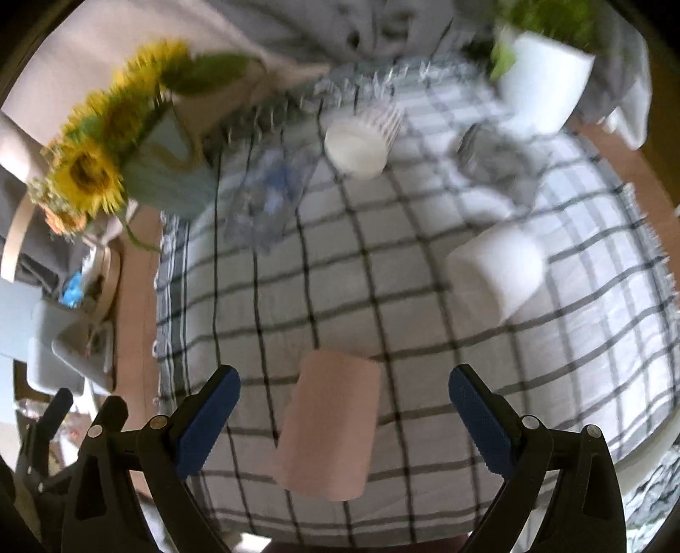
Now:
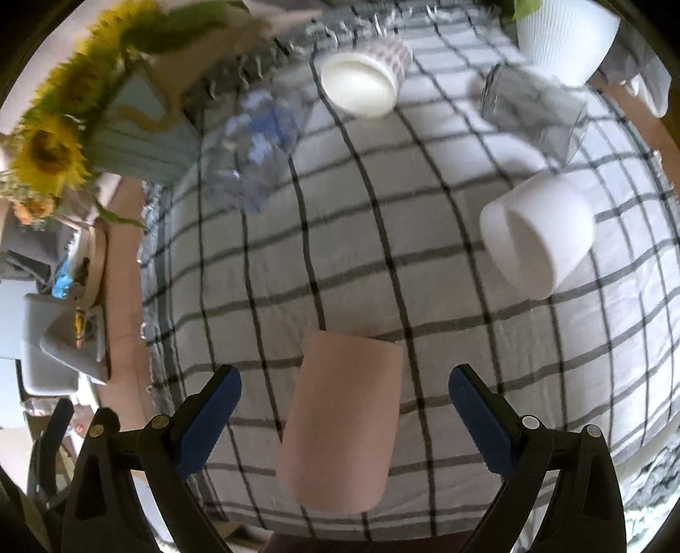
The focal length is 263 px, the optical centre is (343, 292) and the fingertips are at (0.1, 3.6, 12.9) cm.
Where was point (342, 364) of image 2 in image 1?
[331, 375]
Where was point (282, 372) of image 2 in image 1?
[281, 388]
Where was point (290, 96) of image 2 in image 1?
[299, 153]
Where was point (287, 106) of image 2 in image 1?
[295, 163]
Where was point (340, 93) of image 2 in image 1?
[340, 155]
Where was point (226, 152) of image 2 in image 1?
[242, 200]
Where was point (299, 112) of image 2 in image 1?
[305, 168]
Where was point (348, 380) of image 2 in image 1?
[335, 387]
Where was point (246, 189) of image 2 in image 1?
[258, 234]
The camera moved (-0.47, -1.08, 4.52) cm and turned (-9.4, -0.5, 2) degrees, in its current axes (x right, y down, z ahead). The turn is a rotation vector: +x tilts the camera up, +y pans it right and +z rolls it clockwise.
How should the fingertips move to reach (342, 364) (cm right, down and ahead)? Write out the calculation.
Same point in image 1: (331, 375)
Lens distortion: small
With the camera's turn undone = (331, 375) rotated by (9.4, 0.5, -2) degrees = (336, 330)
Shift in y = 330 − 364 = -34 px
Pixels from centre = 330 − 292 = 38 px
Depth = (focal length × move down − pixels from centre × move ahead) ÷ shift = (263 × (-1.08) − 38 × 4.52) ÷ (-34) = (-284.04 − 171.76) ÷ (-34) = -455.8 ÷ (-34) = 13.4 cm
Right of the camera = (x − centre x) × depth ÷ focal length = (342 − 343) × 13.4 ÷ 263 = -0.1 cm
Down from the camera = (y − centre y) × depth ÷ focal length = (364 − 292) × 13.4 ÷ 263 = 3.7 cm
Offset = (right, down, depth) − fingertips = (-0.1, 3.7, 13.4) − (0.1, 3.6, 12.9) = (-0.2, 0.1, 0.5) cm
If I closed now, would that point be between the fingertips? yes
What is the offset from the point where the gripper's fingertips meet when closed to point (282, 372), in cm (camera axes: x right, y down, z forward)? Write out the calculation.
Same point in image 1: (281, 388)
Lens distortion: too large to triangulate
Estimated depth ≈ 20.4 cm
Right of the camera ≈ -5.0 cm
Down from the camera ≈ 6.6 cm
Offset = (right, down, depth) − fingertips = (-5.0, 6.6, 20.4) − (0.1, 3.6, 12.9) = (-5.1, 3.0, 7.5) cm
If I closed now, would that point be between the fingertips? no
